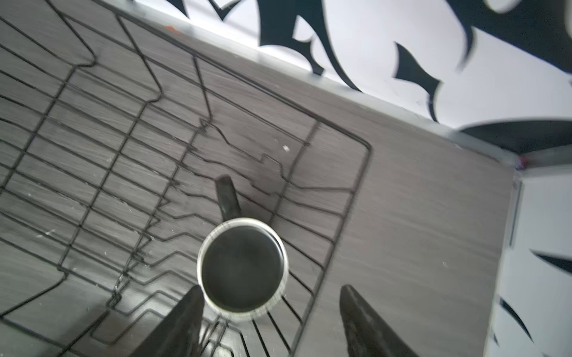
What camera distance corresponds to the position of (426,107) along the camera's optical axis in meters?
0.340

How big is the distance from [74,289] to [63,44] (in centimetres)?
33.5

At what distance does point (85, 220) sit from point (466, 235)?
23.21 inches

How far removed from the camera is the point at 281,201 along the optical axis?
311 millimetres

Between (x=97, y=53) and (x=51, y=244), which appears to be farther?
(x=97, y=53)

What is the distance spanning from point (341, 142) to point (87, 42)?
42.6 cm

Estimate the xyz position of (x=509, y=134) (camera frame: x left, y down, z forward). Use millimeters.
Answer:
(-403, -72, 344)

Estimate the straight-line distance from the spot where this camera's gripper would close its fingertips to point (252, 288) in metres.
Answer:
0.092

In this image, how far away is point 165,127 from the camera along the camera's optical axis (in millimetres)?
302

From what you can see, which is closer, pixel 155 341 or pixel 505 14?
pixel 155 341

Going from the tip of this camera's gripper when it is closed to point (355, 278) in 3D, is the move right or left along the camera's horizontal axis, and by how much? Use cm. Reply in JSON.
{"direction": "right", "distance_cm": 12.4}

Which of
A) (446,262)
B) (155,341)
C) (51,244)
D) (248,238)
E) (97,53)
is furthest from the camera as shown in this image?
(446,262)

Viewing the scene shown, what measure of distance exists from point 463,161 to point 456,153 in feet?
0.056

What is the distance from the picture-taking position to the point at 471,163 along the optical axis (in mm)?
354

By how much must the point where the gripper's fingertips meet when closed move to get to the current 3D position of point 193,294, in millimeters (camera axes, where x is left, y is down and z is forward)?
(35, -5, -10)

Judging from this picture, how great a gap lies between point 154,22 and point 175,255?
1.135 feet

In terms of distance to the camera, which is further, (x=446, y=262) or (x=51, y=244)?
(x=446, y=262)

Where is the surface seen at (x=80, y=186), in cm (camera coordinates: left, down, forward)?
(27.4, 0.9, 28.1)

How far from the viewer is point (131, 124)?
298 millimetres

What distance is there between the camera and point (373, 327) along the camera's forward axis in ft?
0.225

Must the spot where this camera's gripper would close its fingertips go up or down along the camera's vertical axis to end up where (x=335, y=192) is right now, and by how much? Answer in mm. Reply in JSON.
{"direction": "up", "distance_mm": 32}

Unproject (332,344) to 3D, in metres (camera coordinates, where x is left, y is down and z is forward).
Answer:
(-0.085, 0.229, 0.297)

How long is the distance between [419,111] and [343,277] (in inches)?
11.71

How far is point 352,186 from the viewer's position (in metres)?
0.329

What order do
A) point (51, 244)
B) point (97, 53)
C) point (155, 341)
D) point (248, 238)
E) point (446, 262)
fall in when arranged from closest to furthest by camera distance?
point (155, 341), point (248, 238), point (51, 244), point (97, 53), point (446, 262)

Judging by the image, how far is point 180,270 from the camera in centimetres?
28.4

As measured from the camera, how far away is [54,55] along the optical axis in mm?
297
